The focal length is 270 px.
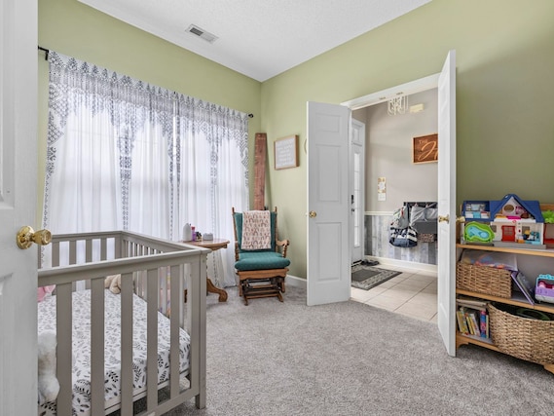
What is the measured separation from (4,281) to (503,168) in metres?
2.77

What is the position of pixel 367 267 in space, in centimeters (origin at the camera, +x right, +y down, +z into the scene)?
(151, 99, 439)

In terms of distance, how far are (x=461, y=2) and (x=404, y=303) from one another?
2.81 meters

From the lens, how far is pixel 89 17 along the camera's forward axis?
8.12ft

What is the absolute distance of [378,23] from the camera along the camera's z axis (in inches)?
106

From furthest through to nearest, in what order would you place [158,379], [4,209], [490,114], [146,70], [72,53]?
[146,70] → [72,53] → [490,114] → [158,379] → [4,209]

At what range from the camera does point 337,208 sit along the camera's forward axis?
291 centimetres

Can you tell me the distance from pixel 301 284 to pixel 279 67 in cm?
288

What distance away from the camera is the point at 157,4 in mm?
2477

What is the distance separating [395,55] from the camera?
8.54ft

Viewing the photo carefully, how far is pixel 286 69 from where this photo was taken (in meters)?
3.61

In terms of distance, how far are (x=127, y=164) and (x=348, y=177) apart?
7.55 ft

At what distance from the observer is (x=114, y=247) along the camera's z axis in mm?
2299

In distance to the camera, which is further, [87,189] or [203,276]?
[87,189]

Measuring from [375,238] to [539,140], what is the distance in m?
3.06

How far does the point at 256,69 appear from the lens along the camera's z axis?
363cm

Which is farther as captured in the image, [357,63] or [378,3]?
[357,63]

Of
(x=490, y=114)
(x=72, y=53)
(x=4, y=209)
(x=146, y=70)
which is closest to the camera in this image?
(x=4, y=209)

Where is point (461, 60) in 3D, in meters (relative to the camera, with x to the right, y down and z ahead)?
(1.54, -1.22, 2.18)

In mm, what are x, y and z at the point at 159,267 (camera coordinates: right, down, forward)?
(-557, 283, 1285)

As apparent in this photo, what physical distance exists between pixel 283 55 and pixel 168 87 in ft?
4.64

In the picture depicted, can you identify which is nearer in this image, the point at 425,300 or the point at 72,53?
the point at 72,53

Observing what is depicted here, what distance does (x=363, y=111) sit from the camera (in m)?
4.82
